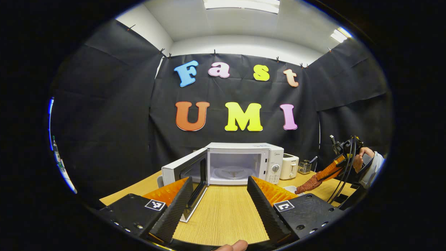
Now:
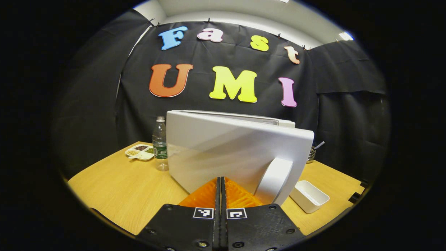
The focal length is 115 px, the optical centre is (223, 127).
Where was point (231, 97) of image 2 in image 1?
[242, 128]
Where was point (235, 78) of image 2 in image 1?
[244, 111]
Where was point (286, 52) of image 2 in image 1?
[285, 77]
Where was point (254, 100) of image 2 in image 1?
[261, 129]
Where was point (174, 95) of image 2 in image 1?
[197, 129]
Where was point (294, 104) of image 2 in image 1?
[295, 127]
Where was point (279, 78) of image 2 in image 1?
[280, 106]
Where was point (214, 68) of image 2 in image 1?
[226, 105]
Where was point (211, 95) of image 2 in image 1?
[226, 128]
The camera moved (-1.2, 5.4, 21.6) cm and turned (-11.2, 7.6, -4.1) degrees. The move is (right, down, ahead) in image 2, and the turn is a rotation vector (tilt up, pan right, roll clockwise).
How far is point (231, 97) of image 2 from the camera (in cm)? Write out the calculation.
In image 1: (242, 128)
Lens distortion: too large to triangulate
Depth by eye ≈ 76.9 cm
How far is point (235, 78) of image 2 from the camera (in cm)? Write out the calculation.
In image 1: (244, 111)
Lens distortion: too large to triangulate
Depth by eye ≈ 75.6 cm
